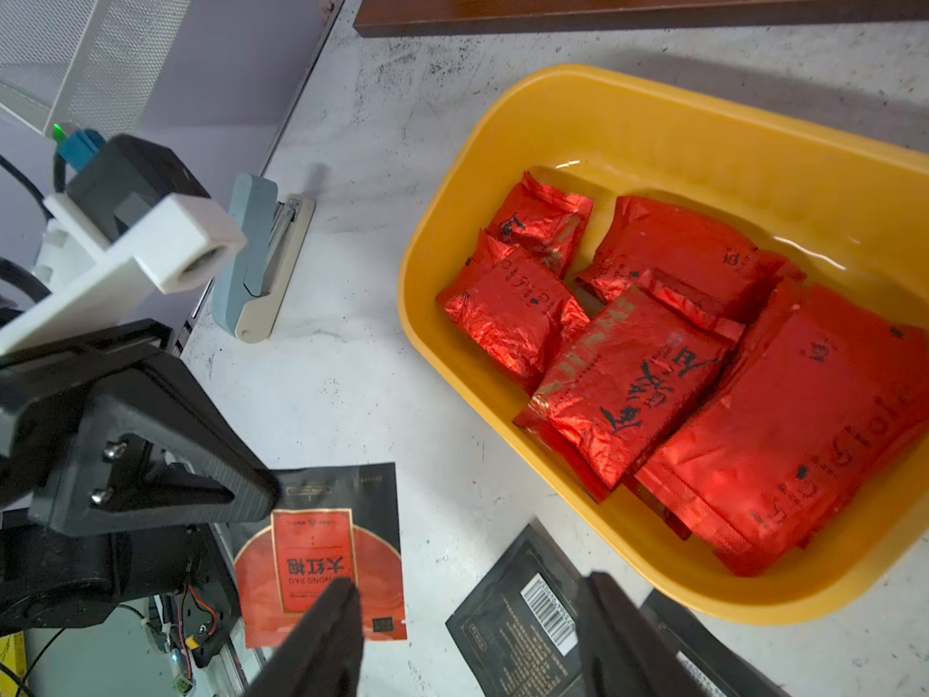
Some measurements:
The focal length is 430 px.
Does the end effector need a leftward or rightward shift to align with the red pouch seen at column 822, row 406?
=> Right.
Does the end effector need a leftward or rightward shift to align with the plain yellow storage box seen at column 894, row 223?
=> Right.
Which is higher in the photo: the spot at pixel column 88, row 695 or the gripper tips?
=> The gripper tips.
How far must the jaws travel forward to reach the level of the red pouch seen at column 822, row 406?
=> Roughly 71 mm.
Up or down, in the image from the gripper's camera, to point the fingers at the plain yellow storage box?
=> Up.
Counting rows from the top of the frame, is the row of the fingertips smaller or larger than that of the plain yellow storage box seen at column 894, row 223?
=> Larger.
